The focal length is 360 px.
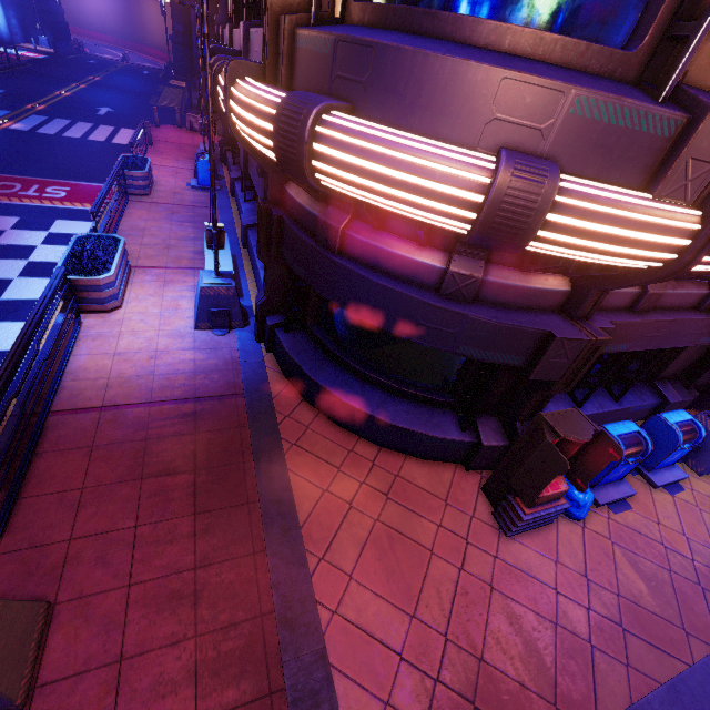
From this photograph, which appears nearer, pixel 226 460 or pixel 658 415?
pixel 226 460

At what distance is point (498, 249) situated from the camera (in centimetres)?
368

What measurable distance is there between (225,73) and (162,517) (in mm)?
6136

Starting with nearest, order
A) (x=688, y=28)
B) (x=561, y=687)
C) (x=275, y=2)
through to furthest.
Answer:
(x=688, y=28), (x=561, y=687), (x=275, y=2)

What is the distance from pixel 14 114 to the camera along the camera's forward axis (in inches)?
738

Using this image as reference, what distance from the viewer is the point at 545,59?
134 inches

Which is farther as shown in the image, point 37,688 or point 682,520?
point 682,520

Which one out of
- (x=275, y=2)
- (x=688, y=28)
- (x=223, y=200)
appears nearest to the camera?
(x=688, y=28)

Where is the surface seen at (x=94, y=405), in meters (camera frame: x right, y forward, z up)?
(-4.31, 5.88, -0.84)

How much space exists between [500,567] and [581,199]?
487 cm

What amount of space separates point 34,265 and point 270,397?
738 cm

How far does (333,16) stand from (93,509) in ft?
23.4

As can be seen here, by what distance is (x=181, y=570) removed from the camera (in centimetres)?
434

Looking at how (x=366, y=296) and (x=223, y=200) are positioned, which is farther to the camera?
(x=223, y=200)

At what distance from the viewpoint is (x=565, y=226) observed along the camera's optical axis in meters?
3.39

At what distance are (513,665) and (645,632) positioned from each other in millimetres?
2127

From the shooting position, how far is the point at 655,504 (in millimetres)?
6602

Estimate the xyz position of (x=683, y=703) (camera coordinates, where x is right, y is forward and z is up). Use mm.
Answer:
(3960, 4273, -4200)

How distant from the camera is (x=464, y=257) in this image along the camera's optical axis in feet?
15.0

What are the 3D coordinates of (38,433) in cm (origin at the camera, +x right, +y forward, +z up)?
(-470, 527, -116)

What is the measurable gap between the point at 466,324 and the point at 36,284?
9.71 meters

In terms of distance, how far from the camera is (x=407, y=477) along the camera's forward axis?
19.7 feet

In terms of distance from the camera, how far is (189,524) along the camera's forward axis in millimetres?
4758
